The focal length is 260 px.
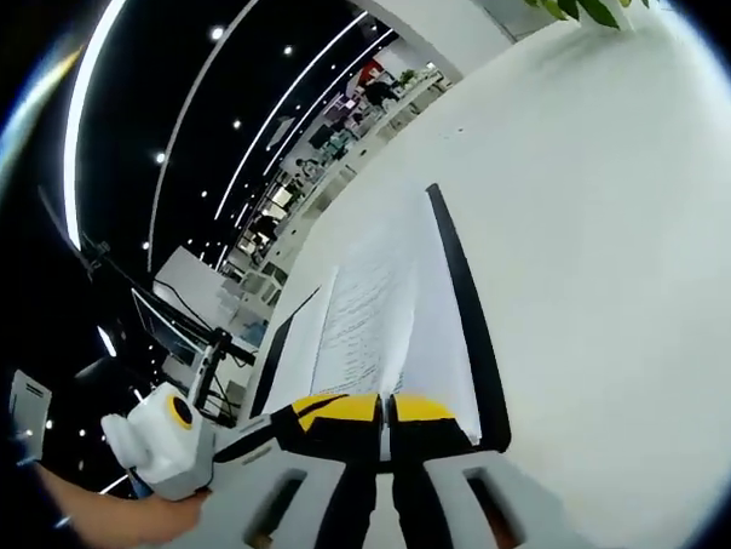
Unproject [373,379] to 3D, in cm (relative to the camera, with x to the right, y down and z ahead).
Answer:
(0.5, 8.2, 18.6)

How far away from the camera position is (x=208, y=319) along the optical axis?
372.4 cm

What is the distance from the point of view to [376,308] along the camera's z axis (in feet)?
0.814

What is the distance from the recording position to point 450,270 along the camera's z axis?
0.198m

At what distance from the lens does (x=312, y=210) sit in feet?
9.258

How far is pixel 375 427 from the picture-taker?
7.5 cm

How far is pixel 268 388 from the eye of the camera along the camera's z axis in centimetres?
41.4

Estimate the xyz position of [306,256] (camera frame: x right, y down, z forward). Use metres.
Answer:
(-0.192, -0.060, 0.819)

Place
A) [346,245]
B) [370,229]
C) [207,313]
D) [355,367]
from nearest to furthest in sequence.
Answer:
[355,367]
[370,229]
[346,245]
[207,313]

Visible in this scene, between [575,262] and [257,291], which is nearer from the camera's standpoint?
[575,262]

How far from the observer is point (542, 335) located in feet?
0.355

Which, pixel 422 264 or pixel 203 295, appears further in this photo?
pixel 203 295

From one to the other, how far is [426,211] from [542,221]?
162 mm

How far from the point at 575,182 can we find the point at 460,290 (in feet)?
0.411

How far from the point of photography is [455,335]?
15.4cm

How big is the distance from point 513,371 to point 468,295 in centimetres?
6.8

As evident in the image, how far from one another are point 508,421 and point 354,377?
139mm

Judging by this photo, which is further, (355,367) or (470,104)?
(470,104)

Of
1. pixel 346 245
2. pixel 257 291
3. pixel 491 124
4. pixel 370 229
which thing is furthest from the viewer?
pixel 257 291

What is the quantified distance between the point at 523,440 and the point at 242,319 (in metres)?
4.367

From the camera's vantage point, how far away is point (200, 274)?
3.979m

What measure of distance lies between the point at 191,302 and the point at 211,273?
683mm

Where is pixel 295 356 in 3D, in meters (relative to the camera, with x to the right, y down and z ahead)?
(-0.106, 0.123, 0.363)
